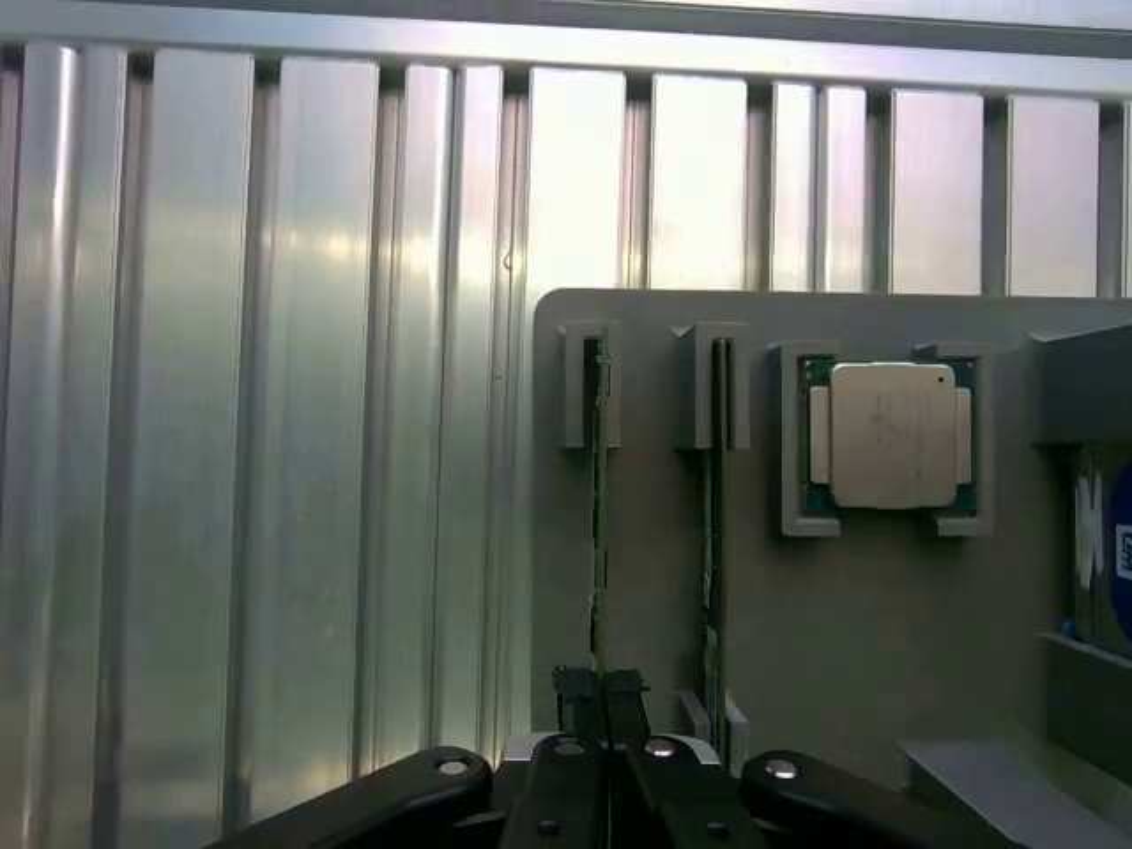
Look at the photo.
The camera sees the square silver-lidded processor chip near (894, 428) at a depth of 8 inches.
